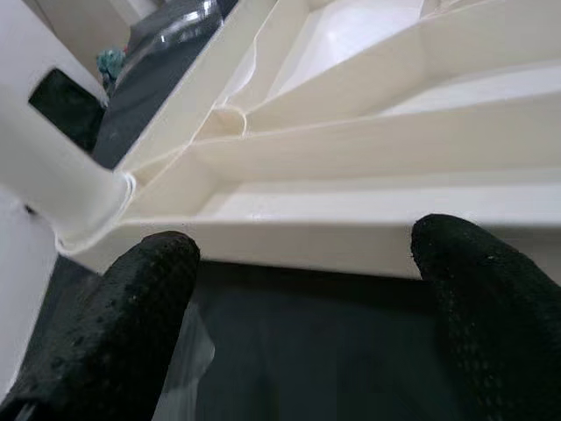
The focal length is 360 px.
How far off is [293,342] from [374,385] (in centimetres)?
3.2

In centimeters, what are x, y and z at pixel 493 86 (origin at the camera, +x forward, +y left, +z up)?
(15.7, -9.2, 5.6)

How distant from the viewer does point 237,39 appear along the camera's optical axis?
0.28 metres

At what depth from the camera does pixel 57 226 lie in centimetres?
18.8

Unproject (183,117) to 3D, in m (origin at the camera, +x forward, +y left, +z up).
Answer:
(0.232, 0.067, 0.061)

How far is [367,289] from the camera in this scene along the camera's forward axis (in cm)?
12.6

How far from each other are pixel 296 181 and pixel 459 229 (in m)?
0.10

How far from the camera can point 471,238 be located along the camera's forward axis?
0.08 metres

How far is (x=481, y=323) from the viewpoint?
0.227 feet

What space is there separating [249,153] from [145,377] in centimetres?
12.4

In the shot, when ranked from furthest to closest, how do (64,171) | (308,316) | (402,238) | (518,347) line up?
(64,171) > (308,316) > (402,238) > (518,347)

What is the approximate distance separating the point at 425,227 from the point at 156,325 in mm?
69

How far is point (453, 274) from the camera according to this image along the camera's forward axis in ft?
0.26

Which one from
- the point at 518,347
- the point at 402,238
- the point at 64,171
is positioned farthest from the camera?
the point at 64,171

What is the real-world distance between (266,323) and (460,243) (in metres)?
0.08

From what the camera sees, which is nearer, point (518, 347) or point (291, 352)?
point (518, 347)

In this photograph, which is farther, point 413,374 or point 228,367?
point 228,367

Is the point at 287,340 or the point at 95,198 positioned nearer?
the point at 287,340

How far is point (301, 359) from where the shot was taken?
0.12m

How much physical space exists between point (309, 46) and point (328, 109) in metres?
0.10

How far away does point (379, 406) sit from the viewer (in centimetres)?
10.1

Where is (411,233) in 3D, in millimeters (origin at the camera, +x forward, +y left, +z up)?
(98, -35, -6)

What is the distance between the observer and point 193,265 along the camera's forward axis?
0.314 feet
